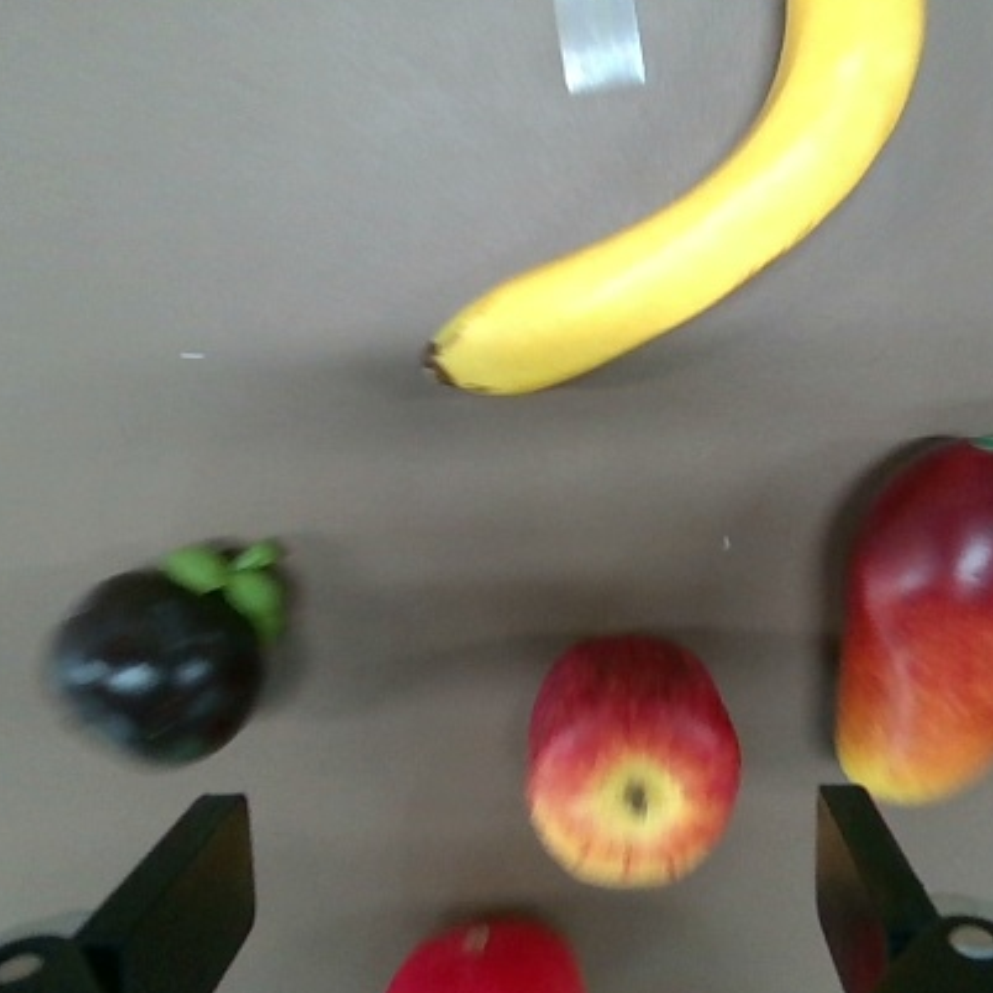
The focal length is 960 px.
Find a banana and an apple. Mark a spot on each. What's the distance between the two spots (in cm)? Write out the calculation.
Banana: at (717, 216), depth ~ 26.1 cm
Apple: at (636, 759), depth ~ 27.5 cm
Gap across the image ~ 15.4 cm
Depth gap = 27.5 - 26.1 = 1.4 cm
Total distance = sqrt(gap across the image**2 + depth gap**2) = sqrt(15.4**2 + 1.4**2) = 15.5 cm
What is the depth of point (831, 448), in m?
0.318
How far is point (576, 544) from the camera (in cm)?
32.2
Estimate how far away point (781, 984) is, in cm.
37.1
